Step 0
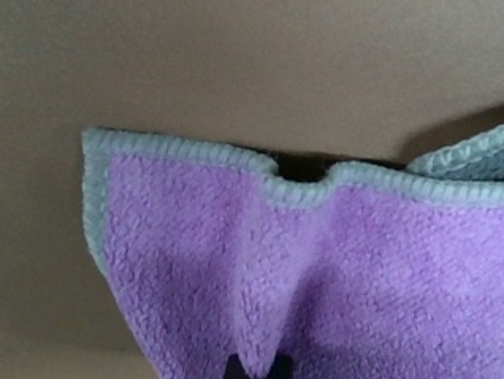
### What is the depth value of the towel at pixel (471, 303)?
14.9 centimetres

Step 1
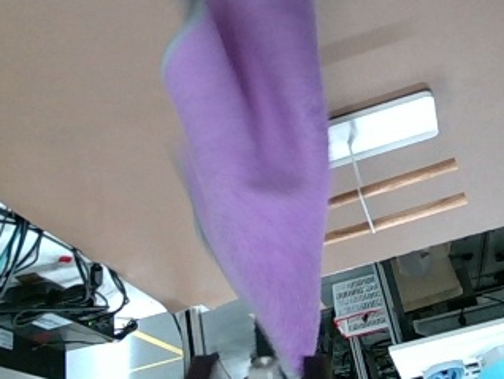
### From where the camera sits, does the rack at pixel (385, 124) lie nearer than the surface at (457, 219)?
yes

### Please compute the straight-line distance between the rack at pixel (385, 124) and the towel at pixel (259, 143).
49.4 centimetres

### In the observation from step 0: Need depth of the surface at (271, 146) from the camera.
14.9 centimetres

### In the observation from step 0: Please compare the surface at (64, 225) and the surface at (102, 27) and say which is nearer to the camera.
the surface at (102, 27)

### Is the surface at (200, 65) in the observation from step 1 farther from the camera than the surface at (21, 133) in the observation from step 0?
yes

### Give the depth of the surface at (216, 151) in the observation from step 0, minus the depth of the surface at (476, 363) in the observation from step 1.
-223.9 centimetres

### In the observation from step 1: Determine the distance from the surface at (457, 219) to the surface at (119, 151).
62.7 centimetres

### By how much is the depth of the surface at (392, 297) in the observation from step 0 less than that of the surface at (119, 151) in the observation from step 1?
59.0 centimetres

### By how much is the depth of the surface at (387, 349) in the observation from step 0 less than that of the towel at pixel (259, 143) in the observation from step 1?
14.0 centimetres

